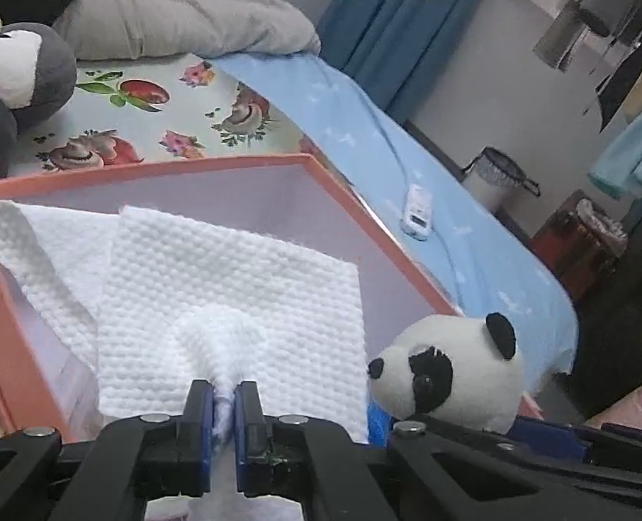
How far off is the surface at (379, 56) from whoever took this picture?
around 238.2cm

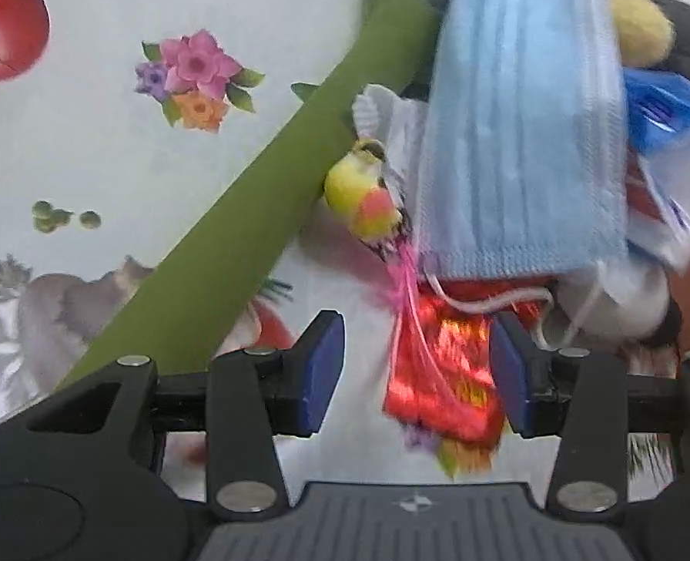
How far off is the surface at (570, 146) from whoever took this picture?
around 21.7cm

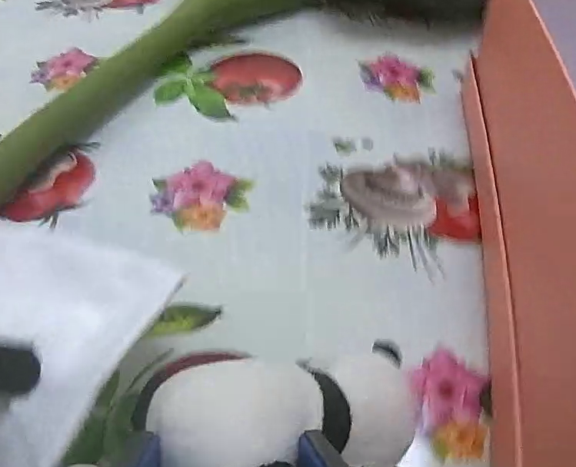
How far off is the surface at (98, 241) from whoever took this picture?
around 30.3cm

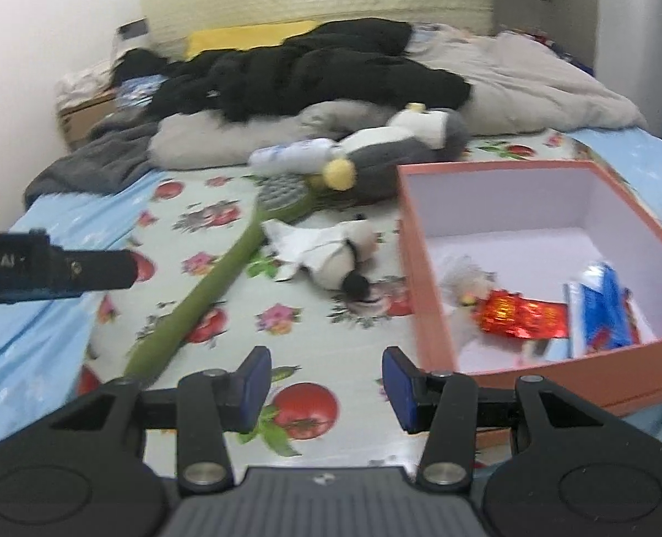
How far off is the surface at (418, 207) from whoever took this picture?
around 56.4cm

